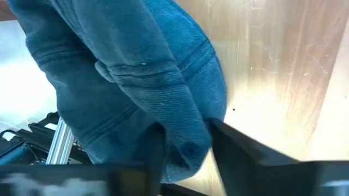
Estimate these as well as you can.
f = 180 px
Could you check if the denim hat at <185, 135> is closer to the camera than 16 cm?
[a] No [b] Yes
b
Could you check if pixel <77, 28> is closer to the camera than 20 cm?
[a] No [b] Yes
b
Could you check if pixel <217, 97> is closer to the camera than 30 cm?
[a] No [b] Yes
b
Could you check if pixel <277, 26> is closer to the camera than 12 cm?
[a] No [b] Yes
b
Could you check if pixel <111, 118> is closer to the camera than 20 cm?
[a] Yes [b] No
a
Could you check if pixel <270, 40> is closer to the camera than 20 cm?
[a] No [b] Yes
b
